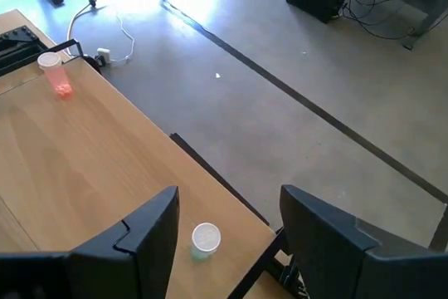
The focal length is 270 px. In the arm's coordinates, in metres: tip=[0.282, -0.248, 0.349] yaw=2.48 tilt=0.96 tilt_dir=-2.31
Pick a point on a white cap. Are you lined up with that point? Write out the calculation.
White cap: pixel (206, 236)
Where the gripper would land, going straight down: (197, 280)
Offset right in the picture ≈ 0.001 m
Offset up in the picture ≈ 0.028 m
Picture right, in the arm's axes = (cos(yaw), sin(yaw)) = (cos(2.48), sin(2.48)) = (-0.789, 0.614)
Picture up, in the arm's axes = (-sin(yaw), cos(yaw)) = (-0.614, -0.789)
Move = offset right × picture right + offset up × picture up = 0.001 × (-0.789, 0.614) + 0.028 × (-0.614, -0.789) = (-0.018, -0.021) m
Target = tip + move = (0.282, -0.248) + (-0.018, -0.021) = (0.264, -0.269) m
Distance to move = √((-0.018)² + (-0.021)²) = 0.028 m
Lined up (within 0.02 m)? 0.028 ≥ 0.02, so no
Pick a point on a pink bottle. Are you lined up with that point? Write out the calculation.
Pink bottle: pixel (49, 59)
Where the gripper would land, going straight down: (197, 280)
Offset right in the picture ≈ -0.200 m
Offset up in the picture ≈ 0.239 m
Picture right, in the arm's axes = (cos(yaw), sin(yaw)) = (cos(2.48), sin(2.48)) = (-0.789, 0.614)
Picture up, in the arm's axes = (-sin(yaw), cos(yaw)) = (-0.614, -0.789)
Move = offset right × picture right + offset up × picture up = -0.200 × (-0.789, 0.614) + 0.239 × (-0.614, -0.789) = (0.011, -0.311) m
Target = tip + move = (0.282, -0.248) + (0.011, -0.311) = (0.293, -0.559) m
Distance to move = √(0.011² + (-0.311)²) = 0.311 m
Lined up (within 0.02 m)? 0.311 ≥ 0.02, so no
